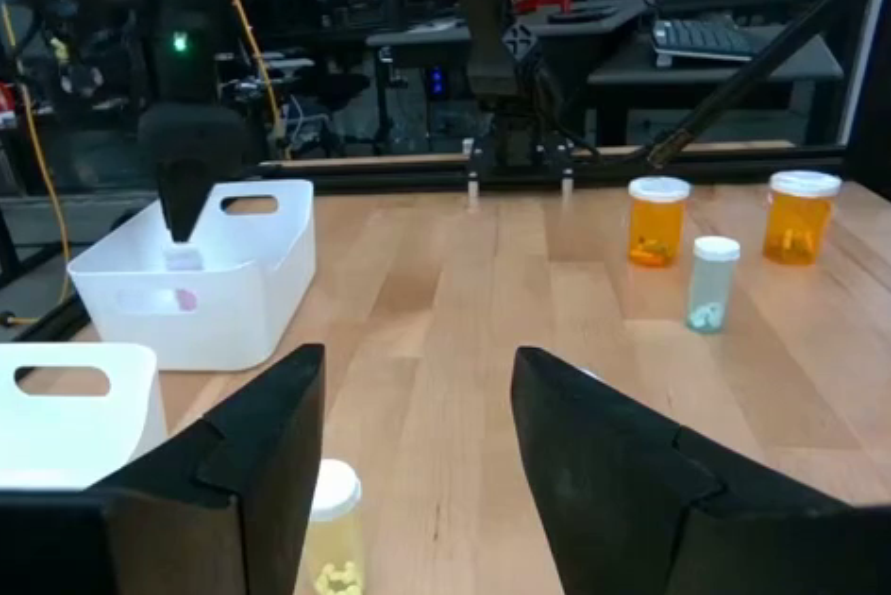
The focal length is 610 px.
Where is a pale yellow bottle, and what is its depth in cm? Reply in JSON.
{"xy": [335, 567], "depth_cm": 25.8}
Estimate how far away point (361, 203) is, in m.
0.755
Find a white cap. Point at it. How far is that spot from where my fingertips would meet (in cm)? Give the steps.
Where the fingertips would meet: at (424, 377), depth: about 11.0 cm
White cap: at (338, 488), depth: about 24.4 cm
Ahead = object depth - fingertip depth = 24.4 - 11.0 = 13.4 cm
Right of the fingertips: about -2.2 cm
Down from the fingertips: about 6.8 cm
Distance = sqrt(ahead^2 + right^2 + down^2) = sqrt(13.4^2 + (-2.2)^2 + 6.8^2) = 15.2 cm
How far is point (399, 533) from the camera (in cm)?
29.4
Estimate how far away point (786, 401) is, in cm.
35.2
